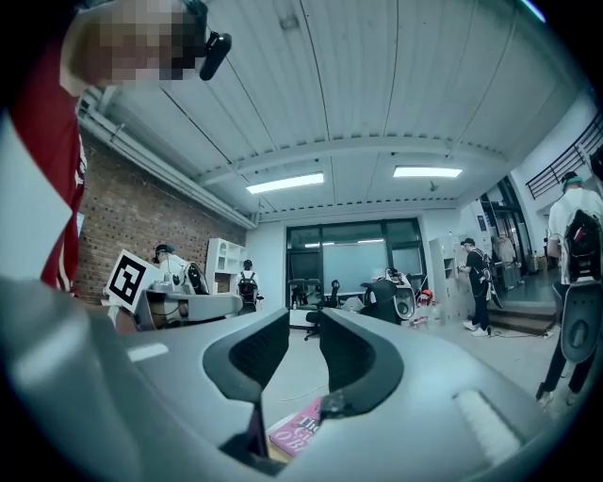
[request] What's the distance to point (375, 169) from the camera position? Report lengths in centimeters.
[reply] 210.5 cm
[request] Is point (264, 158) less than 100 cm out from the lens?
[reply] No
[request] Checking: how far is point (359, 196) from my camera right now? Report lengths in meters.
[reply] 2.947 m
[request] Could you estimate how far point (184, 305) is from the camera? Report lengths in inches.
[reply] 5.2 in
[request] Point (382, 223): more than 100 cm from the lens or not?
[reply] Yes
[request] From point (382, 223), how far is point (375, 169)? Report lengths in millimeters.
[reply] 1717 mm
